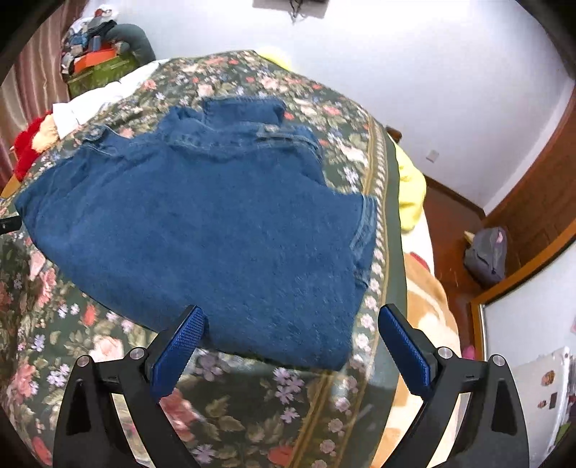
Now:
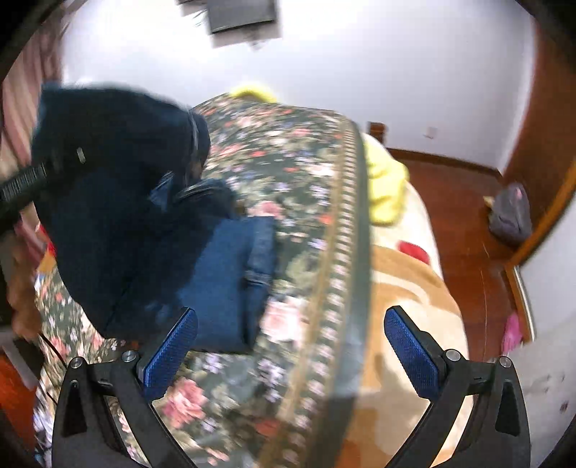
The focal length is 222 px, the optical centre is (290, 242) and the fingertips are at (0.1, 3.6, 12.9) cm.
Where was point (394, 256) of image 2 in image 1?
[416, 266]
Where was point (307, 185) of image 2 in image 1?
[341, 165]
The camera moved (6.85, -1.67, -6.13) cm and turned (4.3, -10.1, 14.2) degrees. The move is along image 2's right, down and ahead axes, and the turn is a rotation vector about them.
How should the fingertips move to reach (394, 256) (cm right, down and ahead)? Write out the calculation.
Same point in image 1: (416, 266)
Lens distortion: too large to triangulate
Estimated depth ~ 28.6 cm
Right of the camera ~ 14.5 cm
Down from the camera ~ 2.0 cm
Offset = (right, down, depth) - fingertips = (14.5, 2.0, 28.6) - (0.1, 3.6, 12.9) = (14.4, -1.6, 15.7) cm
Between the fingers? no
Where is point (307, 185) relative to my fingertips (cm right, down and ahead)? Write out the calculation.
Same point in image 1: (341, 165)
Lens distortion: small
Without the rotation = (341, 165) rotated by (-4.3, 10.1, -14.2) degrees = (363, 165)
Parallax in x = 363 - 307 = 56 px
Pixels from centre = 363 - 290 = 73 px
Depth = (focal length * move right - pixels from centre * move ahead) / parallax = (222 * 6.85 - 73 * (-6.13)) / 56 = (1520.7 - (-447.49)) / 56 = 1968.19 / 56 = 35.1 cm
Right of the camera ~ 2.8 cm
Down from the camera ~ -9.3 cm
Offset = (right, down, depth) - fingertips = (2.8, -9.3, 35.1) - (0.1, 3.6, 12.9) = (2.7, -12.9, 22.2) cm
Between the fingers? no
